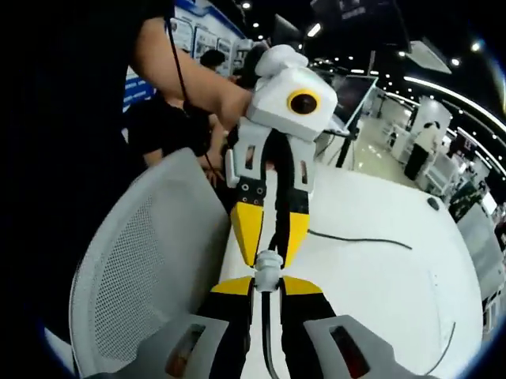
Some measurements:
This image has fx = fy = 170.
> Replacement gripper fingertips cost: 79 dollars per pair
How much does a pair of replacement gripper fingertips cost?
A pair costs 79 dollars.
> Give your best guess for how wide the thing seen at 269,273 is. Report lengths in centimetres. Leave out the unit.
1.9
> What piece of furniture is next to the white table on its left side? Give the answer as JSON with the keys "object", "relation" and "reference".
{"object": "grey chair with a mesh-like back", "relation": "next to", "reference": "white table"}
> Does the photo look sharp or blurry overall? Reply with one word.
Blurry
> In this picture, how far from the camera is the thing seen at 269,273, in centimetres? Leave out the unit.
11.2
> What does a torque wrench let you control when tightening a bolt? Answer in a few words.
The tightening torque applied
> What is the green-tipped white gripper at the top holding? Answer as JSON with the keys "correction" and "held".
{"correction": "The tips of the white gripper are yellow, not green.", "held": "a small whitish connector-like piece with a dark cable"}
